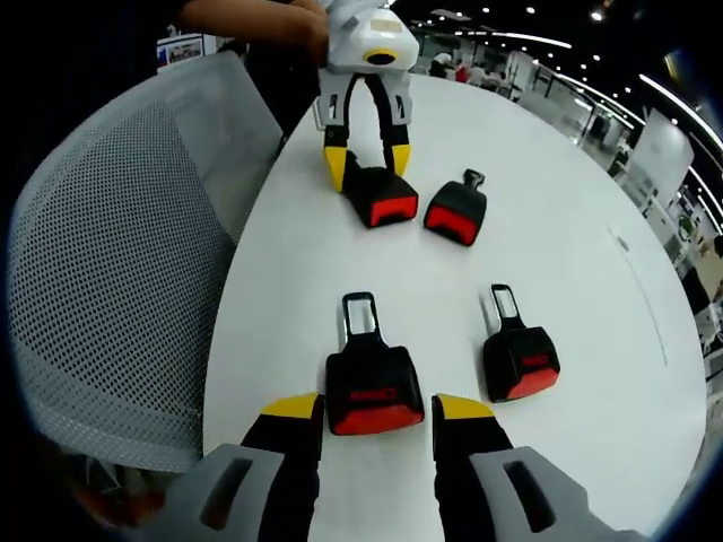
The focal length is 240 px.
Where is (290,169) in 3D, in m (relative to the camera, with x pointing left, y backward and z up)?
(0.102, -0.274, 0.142)

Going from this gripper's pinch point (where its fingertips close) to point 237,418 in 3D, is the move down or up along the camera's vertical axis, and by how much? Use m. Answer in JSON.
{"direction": "down", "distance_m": 0.028}

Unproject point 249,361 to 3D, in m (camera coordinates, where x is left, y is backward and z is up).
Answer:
(0.083, -0.143, -0.056)

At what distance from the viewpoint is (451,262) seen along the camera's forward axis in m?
0.203

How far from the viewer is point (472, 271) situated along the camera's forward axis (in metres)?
0.200

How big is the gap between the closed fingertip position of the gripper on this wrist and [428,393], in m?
0.039

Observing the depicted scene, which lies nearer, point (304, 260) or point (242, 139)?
point (304, 260)

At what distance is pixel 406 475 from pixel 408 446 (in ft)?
0.068

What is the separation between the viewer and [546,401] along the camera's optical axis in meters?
0.134

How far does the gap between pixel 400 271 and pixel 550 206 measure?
301mm

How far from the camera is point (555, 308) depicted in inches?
7.22

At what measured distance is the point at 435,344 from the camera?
0.526ft

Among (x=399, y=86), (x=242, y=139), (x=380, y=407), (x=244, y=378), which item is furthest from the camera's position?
(x=242, y=139)

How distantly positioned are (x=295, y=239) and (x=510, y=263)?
20.7 cm

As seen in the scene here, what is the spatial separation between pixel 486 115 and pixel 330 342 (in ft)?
2.631

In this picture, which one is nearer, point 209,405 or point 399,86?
point 209,405

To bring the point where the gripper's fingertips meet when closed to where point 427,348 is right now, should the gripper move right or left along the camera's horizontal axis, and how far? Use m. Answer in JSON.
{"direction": "right", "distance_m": 0.036}

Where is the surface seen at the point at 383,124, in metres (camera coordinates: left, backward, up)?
(-0.015, -0.220, 0.168)

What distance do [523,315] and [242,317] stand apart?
23.0 centimetres

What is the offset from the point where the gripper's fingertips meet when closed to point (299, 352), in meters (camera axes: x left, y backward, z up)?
(0.051, -0.025, 0.013)

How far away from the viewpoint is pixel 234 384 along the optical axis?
0.132 metres

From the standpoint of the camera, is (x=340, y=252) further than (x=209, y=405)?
Yes

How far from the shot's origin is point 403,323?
0.168 meters

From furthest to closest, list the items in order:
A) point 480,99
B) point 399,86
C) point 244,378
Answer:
point 480,99 > point 399,86 > point 244,378

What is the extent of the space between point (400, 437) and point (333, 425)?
0.148 feet

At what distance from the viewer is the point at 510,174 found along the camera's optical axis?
323mm

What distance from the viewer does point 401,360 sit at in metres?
0.121
